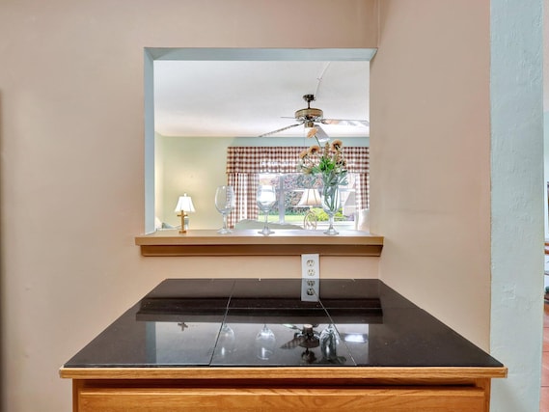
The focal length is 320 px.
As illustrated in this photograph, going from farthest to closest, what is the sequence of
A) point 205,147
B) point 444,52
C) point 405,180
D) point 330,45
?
1. point 205,147
2. point 330,45
3. point 405,180
4. point 444,52

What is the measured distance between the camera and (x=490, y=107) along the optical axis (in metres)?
0.68

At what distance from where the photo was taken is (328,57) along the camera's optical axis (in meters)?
1.39

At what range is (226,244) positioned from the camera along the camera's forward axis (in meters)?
1.29

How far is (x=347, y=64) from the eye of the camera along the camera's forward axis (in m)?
2.49

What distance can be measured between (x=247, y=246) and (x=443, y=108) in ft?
2.76

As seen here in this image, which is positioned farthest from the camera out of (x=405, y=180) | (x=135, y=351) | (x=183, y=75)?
(x=183, y=75)

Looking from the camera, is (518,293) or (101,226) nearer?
(518,293)

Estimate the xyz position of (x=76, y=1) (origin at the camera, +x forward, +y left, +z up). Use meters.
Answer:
(1.25, 0.81, 0.83)

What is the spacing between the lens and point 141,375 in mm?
579

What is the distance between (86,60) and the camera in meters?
1.26

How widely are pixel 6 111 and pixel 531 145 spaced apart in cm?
174

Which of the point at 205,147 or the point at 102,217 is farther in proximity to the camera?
the point at 205,147

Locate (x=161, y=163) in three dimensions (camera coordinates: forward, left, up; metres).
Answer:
(5.45, 1.98, 0.74)

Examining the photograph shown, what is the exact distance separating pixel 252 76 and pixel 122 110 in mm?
1699

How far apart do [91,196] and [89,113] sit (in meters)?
0.34

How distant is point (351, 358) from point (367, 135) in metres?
5.42

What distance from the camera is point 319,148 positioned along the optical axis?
1719mm

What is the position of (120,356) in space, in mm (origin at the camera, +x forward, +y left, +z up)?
(618, 309, -300)

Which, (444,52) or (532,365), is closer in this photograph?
(532,365)

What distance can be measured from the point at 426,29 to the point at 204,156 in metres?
4.97

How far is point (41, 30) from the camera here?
125cm

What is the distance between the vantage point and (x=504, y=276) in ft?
2.23
